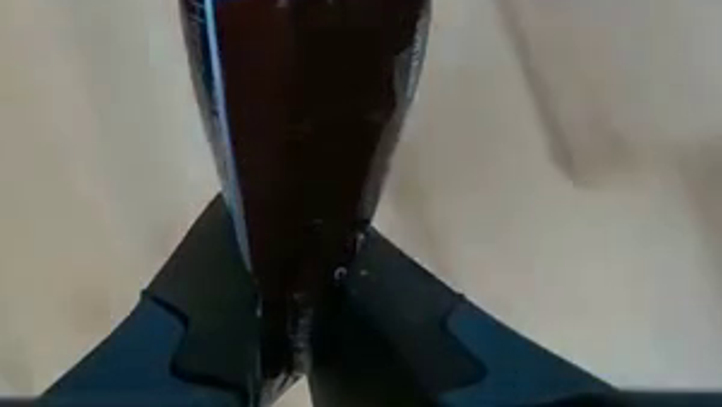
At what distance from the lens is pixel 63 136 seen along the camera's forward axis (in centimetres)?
22.7

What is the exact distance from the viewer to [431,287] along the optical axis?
0.081 metres

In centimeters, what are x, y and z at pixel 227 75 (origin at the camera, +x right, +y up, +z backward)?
(-1.2, 1.1, -6.9)

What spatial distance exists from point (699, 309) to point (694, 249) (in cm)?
1.5

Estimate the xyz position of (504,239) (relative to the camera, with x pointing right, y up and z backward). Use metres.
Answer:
(0.035, -0.009, -0.212)

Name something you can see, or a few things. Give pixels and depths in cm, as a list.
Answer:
- dark brown candy bar (299, 44): 6.9 cm

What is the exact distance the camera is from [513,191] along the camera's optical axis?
209 mm

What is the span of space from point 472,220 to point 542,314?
29mm

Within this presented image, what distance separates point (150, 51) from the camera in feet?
0.710

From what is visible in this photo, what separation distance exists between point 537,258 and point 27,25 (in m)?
0.159

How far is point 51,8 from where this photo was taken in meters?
0.219

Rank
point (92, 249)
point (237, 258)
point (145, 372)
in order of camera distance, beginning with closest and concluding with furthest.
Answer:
point (145, 372)
point (237, 258)
point (92, 249)

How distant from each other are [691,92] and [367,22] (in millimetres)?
148

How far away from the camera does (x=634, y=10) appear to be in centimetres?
19.5

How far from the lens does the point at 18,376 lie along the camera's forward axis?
0.247m

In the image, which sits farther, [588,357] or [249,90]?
[588,357]

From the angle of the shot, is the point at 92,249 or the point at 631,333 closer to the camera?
the point at 631,333

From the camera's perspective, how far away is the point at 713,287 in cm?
20.6
